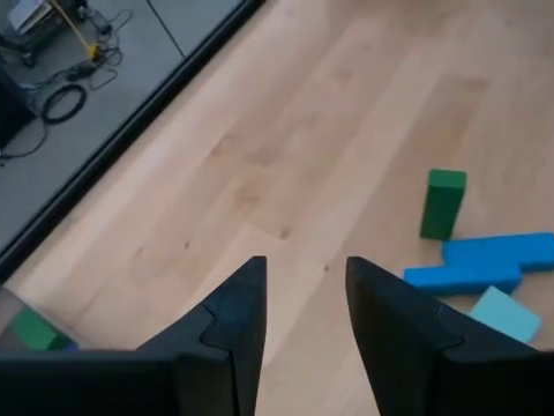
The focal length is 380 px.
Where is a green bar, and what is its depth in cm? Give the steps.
Position in the image: (446, 186)
Edge pixels: (425, 201), (460, 207)
Apparent span = sqrt((460 - 425)^2 + (207 - 201)^2) = 36 px
True span ≈ 2.4 cm
Depth = focal length * true span / apparent span = 380 * 2.4 / 36 = 25.3 cm
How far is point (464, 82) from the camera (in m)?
0.385
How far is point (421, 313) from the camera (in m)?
0.070
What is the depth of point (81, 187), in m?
0.441
